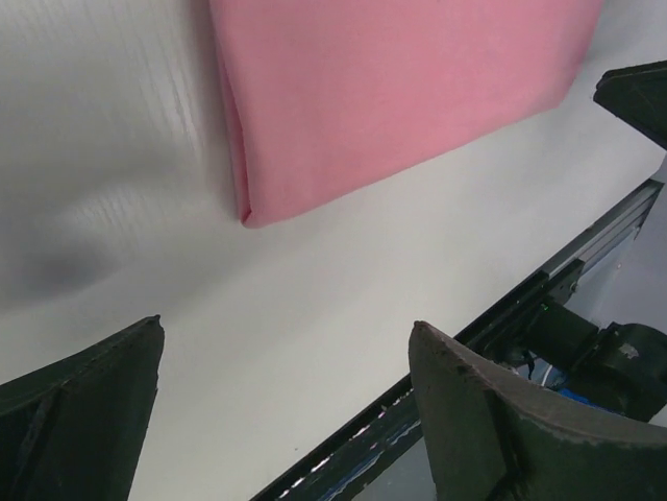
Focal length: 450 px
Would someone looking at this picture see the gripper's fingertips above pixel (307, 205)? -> No.
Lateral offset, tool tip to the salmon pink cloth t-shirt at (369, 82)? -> Relative to the jaws, the side-to-side position of the salmon pink cloth t-shirt at (369, 82) is 3.3 centimetres right.
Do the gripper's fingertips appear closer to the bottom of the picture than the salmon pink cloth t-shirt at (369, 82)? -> Yes.
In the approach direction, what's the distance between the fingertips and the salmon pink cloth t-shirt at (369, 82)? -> The forward offset of the salmon pink cloth t-shirt at (369, 82) from the gripper's fingertips along the gripper's pointing direction is 9.7 centimetres.
